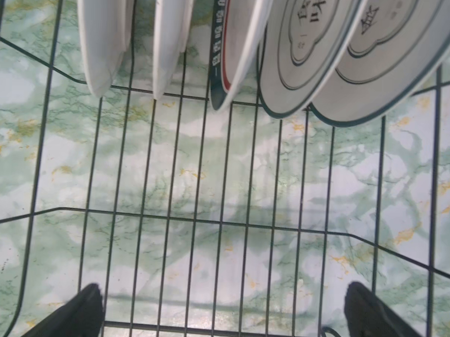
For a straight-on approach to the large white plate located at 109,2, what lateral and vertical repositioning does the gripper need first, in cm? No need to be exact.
Left 7cm, then up 10cm
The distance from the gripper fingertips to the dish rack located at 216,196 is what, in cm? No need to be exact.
Approx. 17cm
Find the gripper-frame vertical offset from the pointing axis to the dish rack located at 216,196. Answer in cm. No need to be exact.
Down 7cm
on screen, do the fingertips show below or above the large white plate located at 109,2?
Below
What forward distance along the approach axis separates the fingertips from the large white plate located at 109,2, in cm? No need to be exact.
Approx. 12cm
